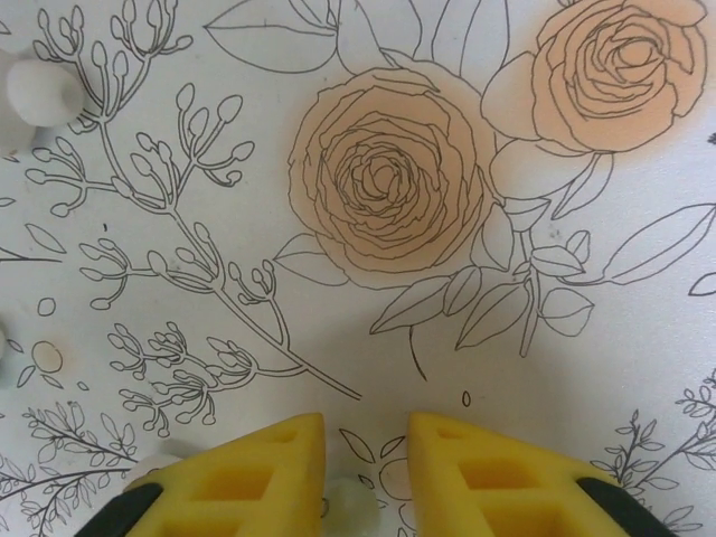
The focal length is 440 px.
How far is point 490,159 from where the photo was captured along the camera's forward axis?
0.255ft

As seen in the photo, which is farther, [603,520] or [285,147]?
[285,147]

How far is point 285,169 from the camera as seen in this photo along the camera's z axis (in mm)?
86

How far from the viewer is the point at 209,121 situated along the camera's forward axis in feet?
0.285

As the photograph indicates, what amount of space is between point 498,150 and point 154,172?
0.070 m

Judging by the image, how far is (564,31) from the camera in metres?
0.071

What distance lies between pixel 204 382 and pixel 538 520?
75mm

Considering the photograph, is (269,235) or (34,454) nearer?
(269,235)

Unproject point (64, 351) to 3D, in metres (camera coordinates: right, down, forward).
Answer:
(-0.074, 0.021, 0.108)

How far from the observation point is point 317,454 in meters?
0.087

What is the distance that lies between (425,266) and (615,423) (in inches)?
1.89

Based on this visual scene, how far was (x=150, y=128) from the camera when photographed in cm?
9.0

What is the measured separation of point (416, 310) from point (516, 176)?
0.031 metres

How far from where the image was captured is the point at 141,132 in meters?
0.090

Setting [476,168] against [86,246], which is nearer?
[476,168]

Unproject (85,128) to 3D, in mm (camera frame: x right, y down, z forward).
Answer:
(-59, -30, 93)

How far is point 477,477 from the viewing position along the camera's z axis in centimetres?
7.2
